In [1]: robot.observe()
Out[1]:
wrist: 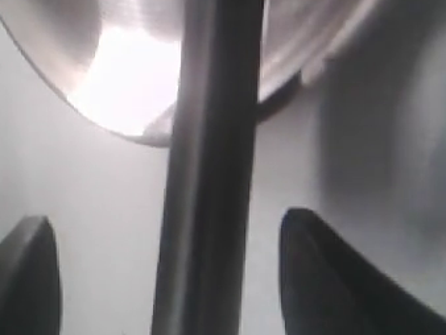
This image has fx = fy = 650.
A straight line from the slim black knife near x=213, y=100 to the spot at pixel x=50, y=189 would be 21 centimetres long.
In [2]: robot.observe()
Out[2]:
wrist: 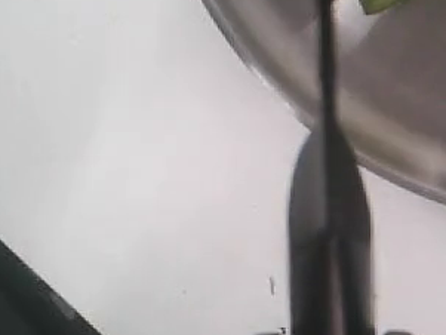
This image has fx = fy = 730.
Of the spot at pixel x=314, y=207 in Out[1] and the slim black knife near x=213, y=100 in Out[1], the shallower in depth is the slim black knife near x=213, y=100 in Out[1].
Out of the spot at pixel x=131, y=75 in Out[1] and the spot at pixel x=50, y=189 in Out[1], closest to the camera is the spot at pixel x=131, y=75 in Out[1].
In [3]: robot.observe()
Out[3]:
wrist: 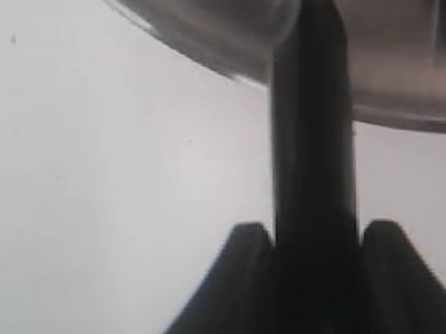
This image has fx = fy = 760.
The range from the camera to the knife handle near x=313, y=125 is 11 centimetres.
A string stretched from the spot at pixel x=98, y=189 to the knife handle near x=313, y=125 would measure 15 centimetres.
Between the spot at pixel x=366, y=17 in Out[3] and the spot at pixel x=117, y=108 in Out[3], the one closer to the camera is the spot at pixel x=366, y=17 in Out[3].
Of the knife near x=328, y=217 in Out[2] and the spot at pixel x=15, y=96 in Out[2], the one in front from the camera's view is the knife near x=328, y=217 in Out[2].
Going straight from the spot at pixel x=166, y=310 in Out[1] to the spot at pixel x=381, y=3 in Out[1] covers 7 centimetres.
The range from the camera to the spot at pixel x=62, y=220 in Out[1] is 30 centimetres.
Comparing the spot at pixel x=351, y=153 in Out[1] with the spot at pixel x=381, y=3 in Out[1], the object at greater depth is the spot at pixel x=351, y=153 in Out[1].
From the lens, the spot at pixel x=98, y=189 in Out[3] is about 25 centimetres away.
